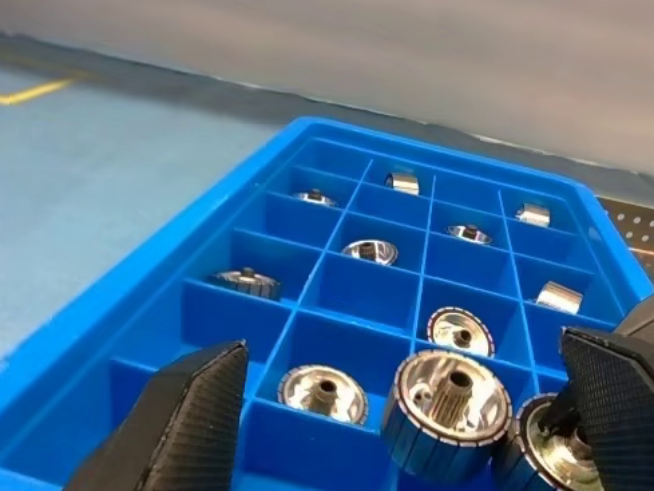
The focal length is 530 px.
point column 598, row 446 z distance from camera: 8.6 cm
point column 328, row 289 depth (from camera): 25.9 cm
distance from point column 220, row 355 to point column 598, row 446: 6.7 cm
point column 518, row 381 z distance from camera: 20.2 cm
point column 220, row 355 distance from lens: 9.1 cm
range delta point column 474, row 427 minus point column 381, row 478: -3.4 cm
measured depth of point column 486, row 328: 24.4 cm
